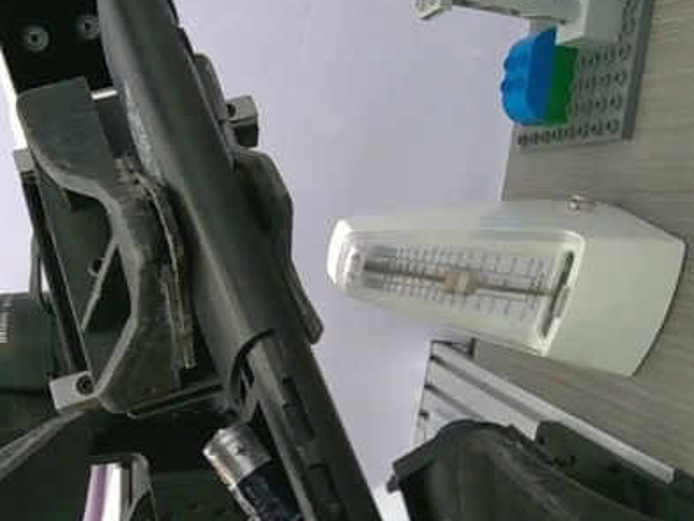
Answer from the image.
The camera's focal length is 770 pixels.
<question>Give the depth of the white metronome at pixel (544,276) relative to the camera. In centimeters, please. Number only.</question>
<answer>46.4</answer>
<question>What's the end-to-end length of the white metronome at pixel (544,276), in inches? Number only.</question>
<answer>7.9</answer>
